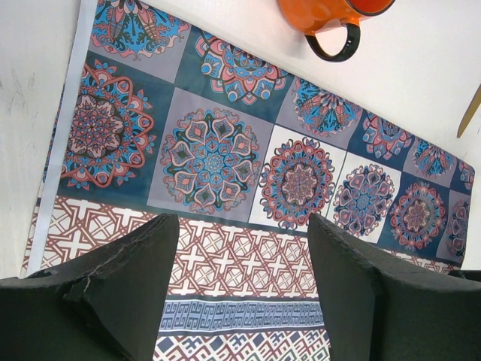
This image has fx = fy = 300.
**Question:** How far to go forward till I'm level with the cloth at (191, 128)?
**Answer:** 14.4 cm

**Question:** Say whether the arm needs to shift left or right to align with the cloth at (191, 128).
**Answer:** left

